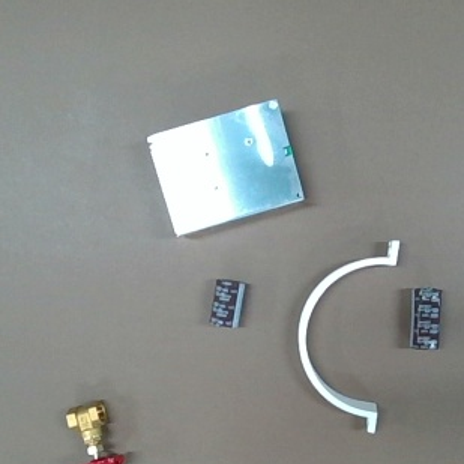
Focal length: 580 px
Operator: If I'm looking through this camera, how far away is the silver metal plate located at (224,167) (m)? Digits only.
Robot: 0.560
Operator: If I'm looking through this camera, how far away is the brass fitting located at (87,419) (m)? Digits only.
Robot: 0.606
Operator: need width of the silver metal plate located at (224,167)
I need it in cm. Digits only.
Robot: 13.0
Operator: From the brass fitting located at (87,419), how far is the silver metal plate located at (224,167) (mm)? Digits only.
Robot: 295
